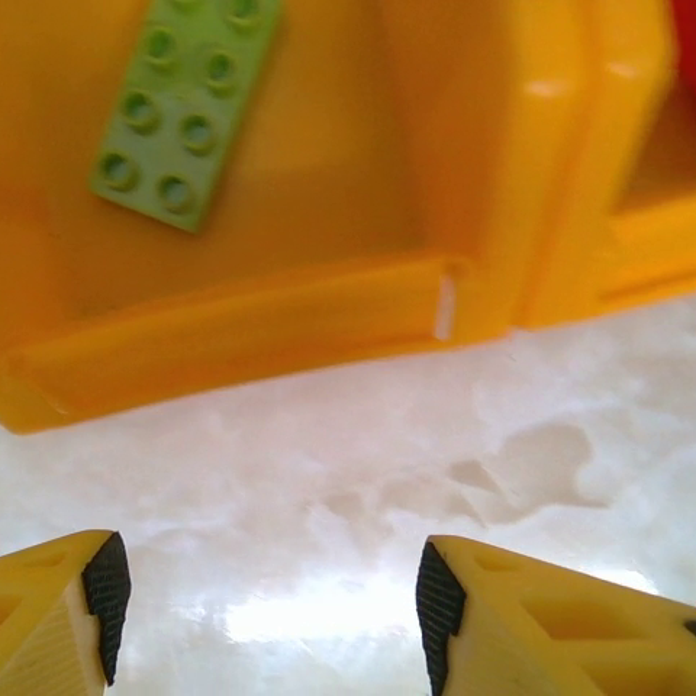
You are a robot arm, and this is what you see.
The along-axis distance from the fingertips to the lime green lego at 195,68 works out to 93 millimeters.
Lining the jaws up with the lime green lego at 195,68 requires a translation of 20 millimeters left and 74 millimeters up.
